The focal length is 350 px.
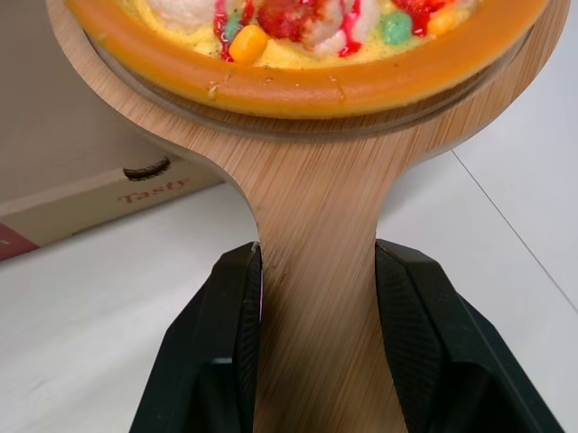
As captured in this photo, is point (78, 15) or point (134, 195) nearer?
point (78, 15)

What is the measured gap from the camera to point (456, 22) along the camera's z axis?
0.099 metres

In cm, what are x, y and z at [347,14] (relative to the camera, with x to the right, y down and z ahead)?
(1.7, -5.8, 10.1)

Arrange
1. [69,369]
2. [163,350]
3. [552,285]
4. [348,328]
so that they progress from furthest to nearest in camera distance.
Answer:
[552,285], [69,369], [348,328], [163,350]

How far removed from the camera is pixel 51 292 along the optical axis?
167 mm

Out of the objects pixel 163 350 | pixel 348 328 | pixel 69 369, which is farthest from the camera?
pixel 69 369

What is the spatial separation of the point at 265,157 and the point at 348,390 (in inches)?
2.61

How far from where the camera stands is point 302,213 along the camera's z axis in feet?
0.322

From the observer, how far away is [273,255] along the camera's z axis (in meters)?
0.095

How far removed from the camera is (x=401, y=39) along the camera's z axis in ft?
0.328

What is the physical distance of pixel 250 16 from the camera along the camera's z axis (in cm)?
10.3

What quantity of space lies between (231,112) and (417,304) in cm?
7.2

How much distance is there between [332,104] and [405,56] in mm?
26

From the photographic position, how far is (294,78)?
90 millimetres

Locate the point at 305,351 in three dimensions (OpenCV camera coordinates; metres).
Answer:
(0.004, 0.034, 0.088)

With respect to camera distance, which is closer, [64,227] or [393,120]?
[393,120]

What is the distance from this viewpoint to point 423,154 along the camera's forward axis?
0.104 metres

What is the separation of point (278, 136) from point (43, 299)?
14.2 cm

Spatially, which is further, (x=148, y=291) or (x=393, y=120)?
(x=148, y=291)

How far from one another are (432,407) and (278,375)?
37 mm

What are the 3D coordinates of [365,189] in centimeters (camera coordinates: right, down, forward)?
(2.2, -0.8, 10.0)

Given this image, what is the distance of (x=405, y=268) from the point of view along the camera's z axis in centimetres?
7.4
